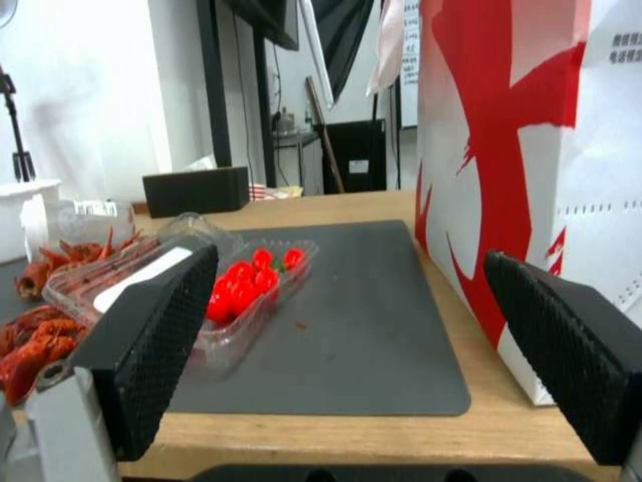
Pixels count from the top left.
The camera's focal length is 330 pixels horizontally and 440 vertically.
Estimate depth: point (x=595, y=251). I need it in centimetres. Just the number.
21.1

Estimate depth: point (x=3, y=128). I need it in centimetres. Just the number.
87.9

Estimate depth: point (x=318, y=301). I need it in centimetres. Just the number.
35.8

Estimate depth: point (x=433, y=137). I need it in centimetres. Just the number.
36.0

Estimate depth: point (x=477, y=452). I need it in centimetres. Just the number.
19.3

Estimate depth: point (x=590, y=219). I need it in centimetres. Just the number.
20.7

